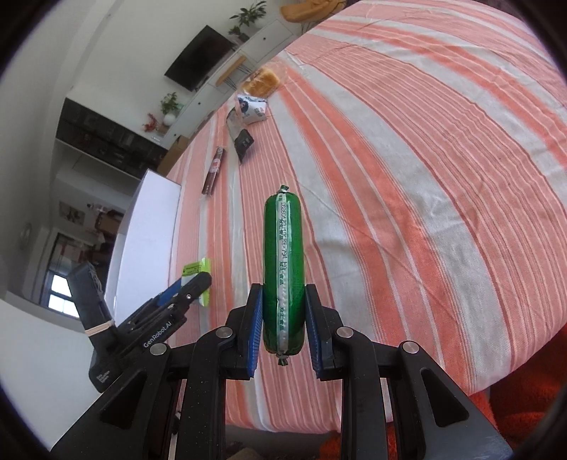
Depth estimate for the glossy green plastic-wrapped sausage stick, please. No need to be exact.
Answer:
4 inches
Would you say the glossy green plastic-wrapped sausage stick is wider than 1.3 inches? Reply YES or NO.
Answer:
NO
